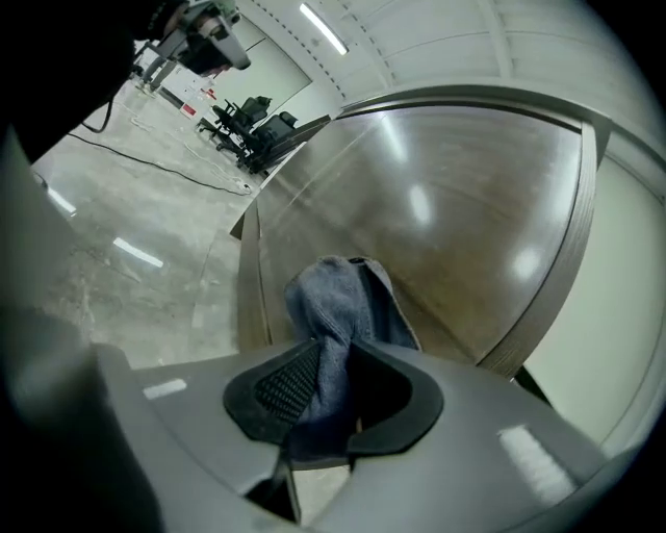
Of point (311, 131) and the cloth at (339, 312), the one in front from the camera's view is the cloth at (339, 312).
Of point (304, 333) and point (220, 339), the shallower in depth is point (304, 333).
Looking through the camera, point (242, 163) is about 67.3 inches away.
Looking at point (226, 319) and point (327, 305), the one further back is point (226, 319).
